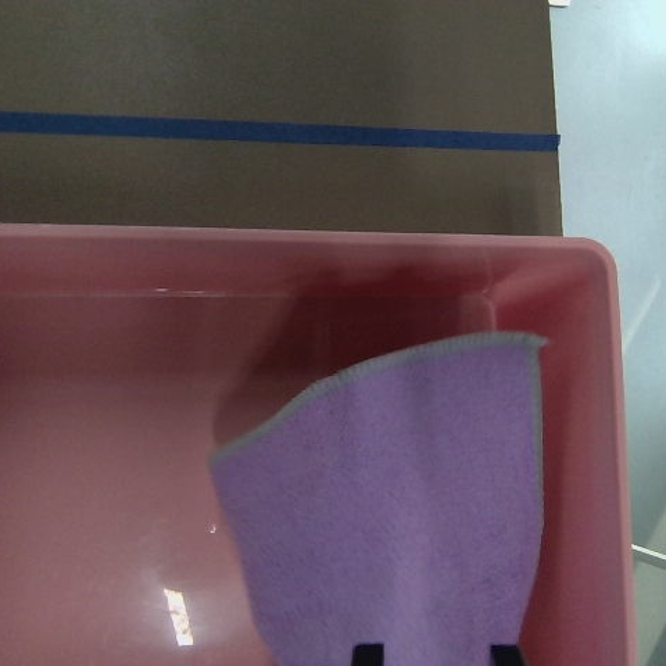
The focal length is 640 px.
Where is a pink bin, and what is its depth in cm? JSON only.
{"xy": [110, 353], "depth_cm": 30.9}
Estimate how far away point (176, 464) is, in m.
0.312
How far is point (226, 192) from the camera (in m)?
0.329
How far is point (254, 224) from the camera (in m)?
0.331
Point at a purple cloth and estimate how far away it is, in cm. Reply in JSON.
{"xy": [385, 502], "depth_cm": 28.5}
